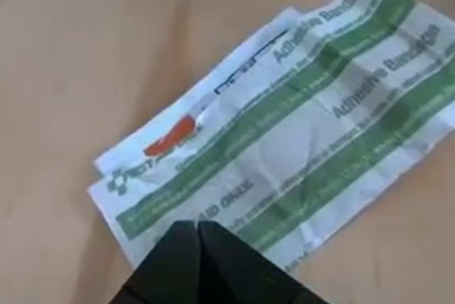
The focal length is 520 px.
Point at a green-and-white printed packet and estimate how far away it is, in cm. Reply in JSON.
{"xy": [323, 116], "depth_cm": 10.8}
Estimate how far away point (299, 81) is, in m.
0.114
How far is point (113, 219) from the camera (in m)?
0.112
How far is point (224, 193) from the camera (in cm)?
10.7
